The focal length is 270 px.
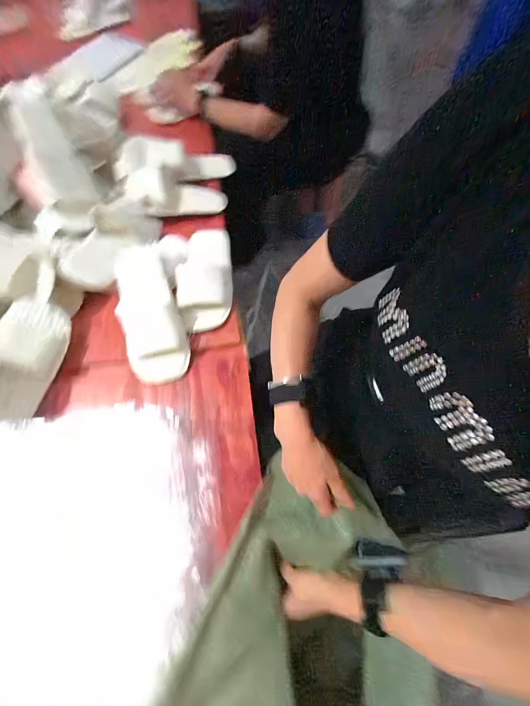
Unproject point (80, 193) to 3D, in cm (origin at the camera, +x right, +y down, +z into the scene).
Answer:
(-40.0, -34.5, 58.6)

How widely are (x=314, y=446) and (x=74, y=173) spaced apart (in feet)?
2.396

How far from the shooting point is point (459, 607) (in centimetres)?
28.2

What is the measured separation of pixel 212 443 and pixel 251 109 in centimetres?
83.1

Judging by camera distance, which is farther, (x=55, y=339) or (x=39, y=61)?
(x=39, y=61)

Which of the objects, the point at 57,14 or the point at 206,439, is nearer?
the point at 206,439

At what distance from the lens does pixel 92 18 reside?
2.837 feet

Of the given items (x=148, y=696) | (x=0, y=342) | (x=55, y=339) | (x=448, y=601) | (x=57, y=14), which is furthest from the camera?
(x=57, y=14)

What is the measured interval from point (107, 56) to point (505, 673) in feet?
5.128

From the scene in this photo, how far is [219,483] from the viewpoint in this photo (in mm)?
448

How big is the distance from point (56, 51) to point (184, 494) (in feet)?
5.739

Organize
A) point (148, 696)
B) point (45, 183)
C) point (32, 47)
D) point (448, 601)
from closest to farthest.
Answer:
point (448, 601) → point (148, 696) → point (45, 183) → point (32, 47)

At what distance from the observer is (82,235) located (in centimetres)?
55.2

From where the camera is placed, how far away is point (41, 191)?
21.18 inches

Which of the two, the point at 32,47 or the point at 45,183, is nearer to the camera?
the point at 45,183

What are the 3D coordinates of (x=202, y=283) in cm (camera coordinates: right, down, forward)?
(-12.4, -13.8, 54.0)

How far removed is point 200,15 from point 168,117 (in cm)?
100.1

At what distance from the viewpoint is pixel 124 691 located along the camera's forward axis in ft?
1.095

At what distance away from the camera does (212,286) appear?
0.547 meters

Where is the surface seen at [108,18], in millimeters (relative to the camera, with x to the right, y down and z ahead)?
(-503, -1075, 869)

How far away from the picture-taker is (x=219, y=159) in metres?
0.703

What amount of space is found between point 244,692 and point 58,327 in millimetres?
634

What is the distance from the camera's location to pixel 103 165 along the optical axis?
0.629 meters
